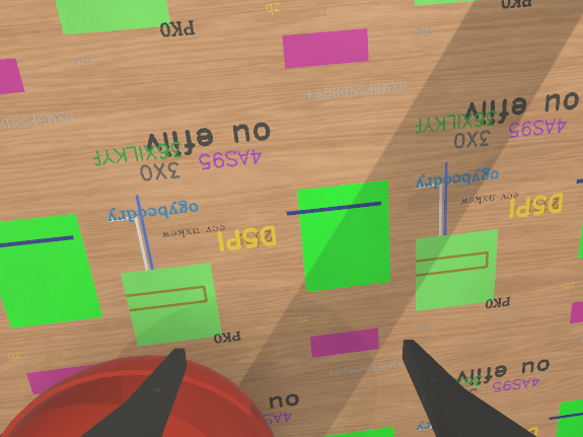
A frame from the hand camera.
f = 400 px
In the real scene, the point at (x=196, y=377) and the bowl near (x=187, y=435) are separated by four inches, point to point.
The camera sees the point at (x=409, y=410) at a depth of twelve inches.
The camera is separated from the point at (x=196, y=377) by nine inches.
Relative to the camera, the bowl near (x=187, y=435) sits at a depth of eleven inches.
